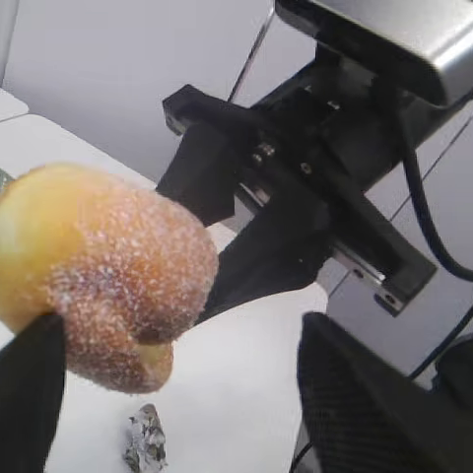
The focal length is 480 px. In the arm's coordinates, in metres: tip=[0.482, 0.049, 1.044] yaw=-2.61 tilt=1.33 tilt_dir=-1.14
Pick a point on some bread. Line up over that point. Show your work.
Bread: pixel (93, 266)
Spot straight below the gripper: (151, 393)
Error right in the picture ≈ -0.027 m
Error up in the picture ≈ 0.011 m
Picture right, in the arm's axes = (cos(yaw), sin(yaw)) = (cos(-2.61), sin(-2.61)) = (-0.862, -0.507)
Picture up, in the arm's axes = (-sin(yaw), cos(yaw)) = (0.507, -0.862)
Move = error right × picture right + error up × picture up = -0.027 × (-0.862, -0.507) + 0.011 × (0.507, -0.862) = (0.029, 0.004) m
Target = tip + move = (0.482, 0.049) + (0.029, 0.004) = (0.511, 0.053) m
Length of the move = √(0.029² + 0.004²) = 0.029 m
Lined up already (within 0.02 m)? 0.029 ≥ 0.02, so no
